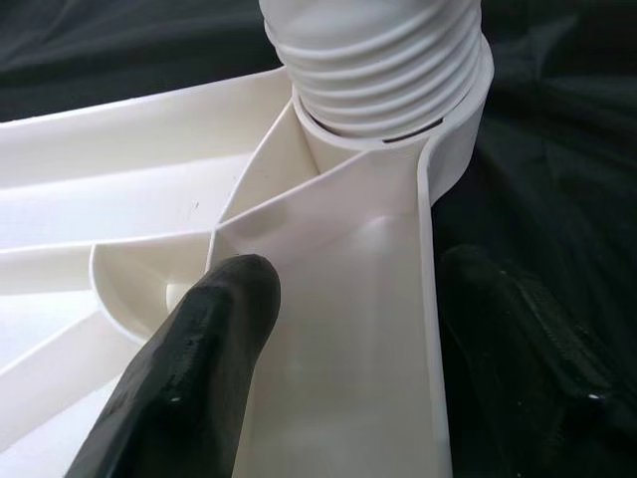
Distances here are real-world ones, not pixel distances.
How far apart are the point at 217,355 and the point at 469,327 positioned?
0.048 metres

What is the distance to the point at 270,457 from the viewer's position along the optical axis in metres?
0.083

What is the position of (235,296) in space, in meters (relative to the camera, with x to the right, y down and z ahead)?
(-0.016, 0.011, 0.076)

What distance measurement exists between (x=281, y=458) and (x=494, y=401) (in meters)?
0.044

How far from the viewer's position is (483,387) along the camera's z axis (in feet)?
0.252

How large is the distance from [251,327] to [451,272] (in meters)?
0.045

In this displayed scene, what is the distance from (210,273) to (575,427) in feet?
0.227

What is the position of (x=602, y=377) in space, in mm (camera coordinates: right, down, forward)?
(38, 19, 54)

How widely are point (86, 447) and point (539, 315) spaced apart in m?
0.069

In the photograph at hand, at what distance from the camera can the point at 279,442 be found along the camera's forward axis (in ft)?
0.275

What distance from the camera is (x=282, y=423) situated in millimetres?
86

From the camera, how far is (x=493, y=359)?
7.1 centimetres

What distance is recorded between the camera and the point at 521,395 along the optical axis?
0.210 feet

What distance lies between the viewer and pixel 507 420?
68 mm

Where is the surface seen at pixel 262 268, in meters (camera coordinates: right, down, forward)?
(-0.015, 0.007, 0.100)

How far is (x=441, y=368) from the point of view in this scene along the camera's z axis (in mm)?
86

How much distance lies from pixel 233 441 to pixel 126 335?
0.093ft

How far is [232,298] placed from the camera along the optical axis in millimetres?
74
